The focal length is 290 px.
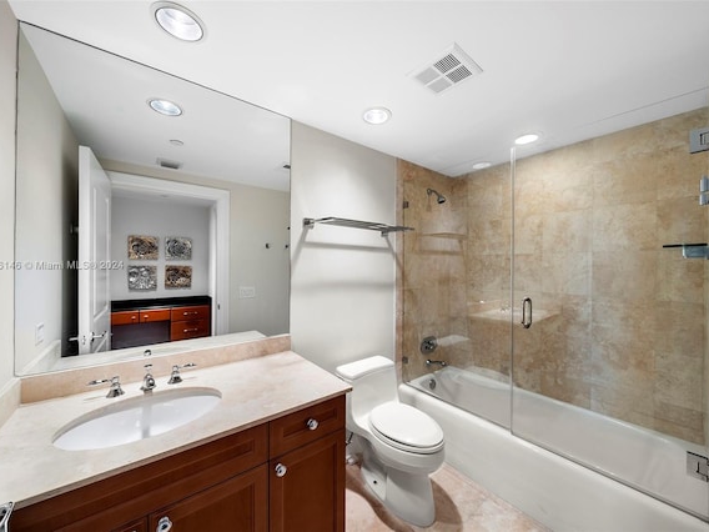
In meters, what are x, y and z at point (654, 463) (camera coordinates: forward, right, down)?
(1.60, 1.73, 1.14)

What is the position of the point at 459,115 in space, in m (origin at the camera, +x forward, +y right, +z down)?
(1.76, 0.66, -0.93)

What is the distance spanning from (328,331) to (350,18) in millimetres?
1713

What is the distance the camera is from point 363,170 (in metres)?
2.24

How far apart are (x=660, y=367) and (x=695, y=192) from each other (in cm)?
108

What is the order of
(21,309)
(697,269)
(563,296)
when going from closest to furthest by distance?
1. (21,309)
2. (697,269)
3. (563,296)

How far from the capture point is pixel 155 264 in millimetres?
1423

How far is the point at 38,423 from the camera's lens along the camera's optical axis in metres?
1.02

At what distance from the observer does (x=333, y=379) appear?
1.42 m

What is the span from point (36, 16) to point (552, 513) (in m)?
3.26

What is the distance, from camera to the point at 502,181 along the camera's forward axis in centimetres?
248

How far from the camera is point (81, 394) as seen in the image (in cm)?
126

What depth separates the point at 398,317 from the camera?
8.08 feet

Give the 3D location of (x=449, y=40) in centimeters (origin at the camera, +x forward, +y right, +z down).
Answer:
(118, 40, -93)

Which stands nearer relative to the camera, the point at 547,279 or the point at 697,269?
the point at 697,269

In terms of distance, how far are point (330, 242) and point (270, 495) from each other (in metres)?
1.42

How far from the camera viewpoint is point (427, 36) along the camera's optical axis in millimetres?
1166

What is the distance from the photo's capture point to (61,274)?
1.25m

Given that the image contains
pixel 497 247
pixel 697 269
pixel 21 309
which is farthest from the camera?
pixel 497 247

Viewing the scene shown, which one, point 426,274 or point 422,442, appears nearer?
point 422,442

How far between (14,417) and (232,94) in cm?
166

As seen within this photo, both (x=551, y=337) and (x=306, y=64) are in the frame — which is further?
(x=551, y=337)

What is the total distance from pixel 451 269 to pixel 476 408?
3.95ft
